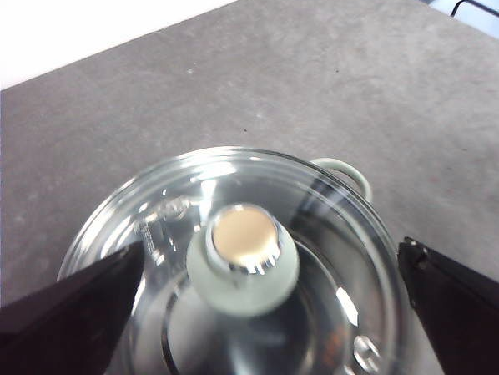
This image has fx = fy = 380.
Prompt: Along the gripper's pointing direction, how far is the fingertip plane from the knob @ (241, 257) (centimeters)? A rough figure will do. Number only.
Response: 8

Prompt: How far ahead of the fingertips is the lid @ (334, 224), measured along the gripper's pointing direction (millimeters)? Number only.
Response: 184

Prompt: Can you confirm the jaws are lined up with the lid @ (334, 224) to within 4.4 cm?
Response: nope

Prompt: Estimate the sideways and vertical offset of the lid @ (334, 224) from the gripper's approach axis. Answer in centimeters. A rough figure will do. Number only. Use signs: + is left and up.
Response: [-5, -9]

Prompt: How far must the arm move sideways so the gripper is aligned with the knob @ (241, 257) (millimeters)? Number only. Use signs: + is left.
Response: 18

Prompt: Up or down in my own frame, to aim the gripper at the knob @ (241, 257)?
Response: down

